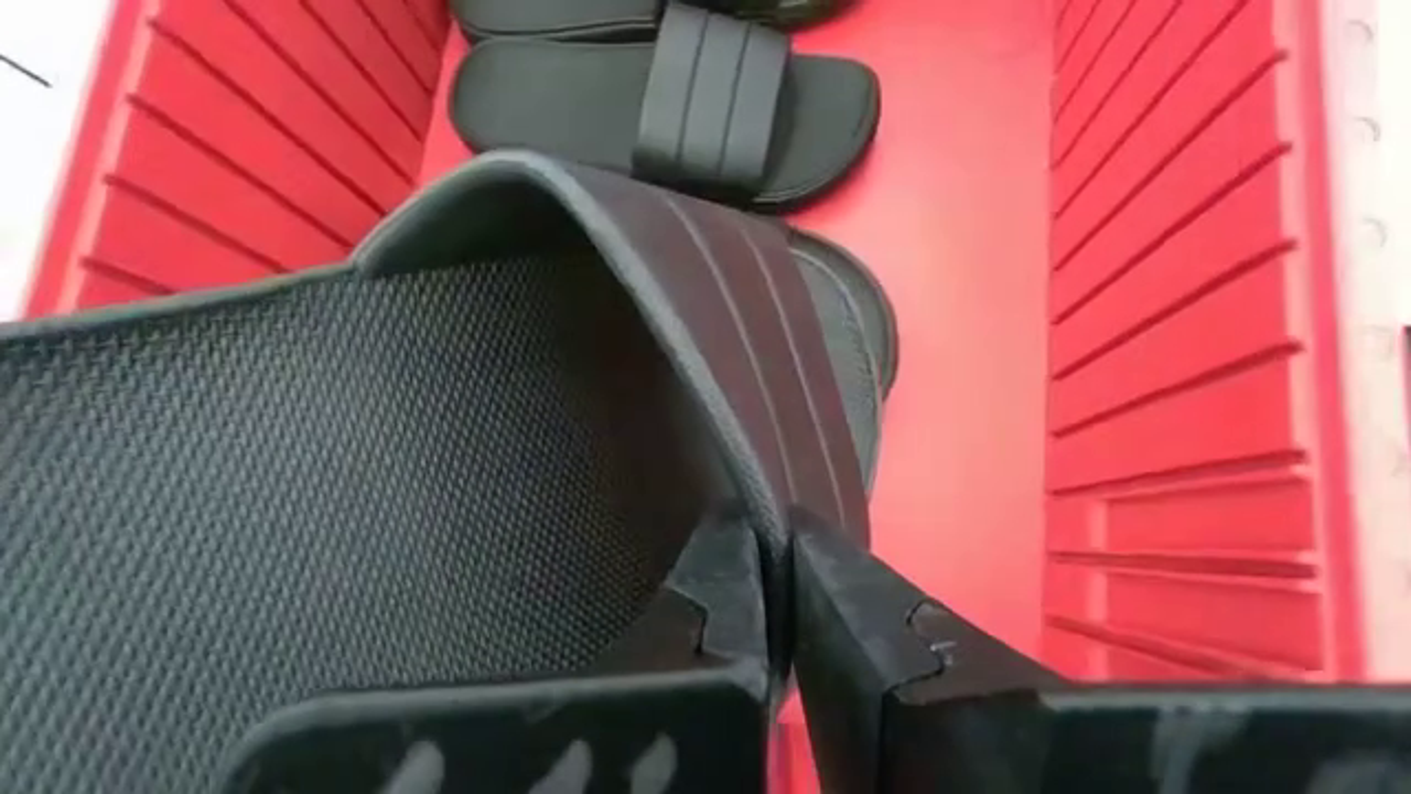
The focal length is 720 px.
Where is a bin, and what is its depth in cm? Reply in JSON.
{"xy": [1110, 217], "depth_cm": 33.5}
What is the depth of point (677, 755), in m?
0.037
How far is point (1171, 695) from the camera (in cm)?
3.6
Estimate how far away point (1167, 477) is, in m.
0.272
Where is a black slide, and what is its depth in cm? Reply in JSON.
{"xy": [733, 120], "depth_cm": 39.0}
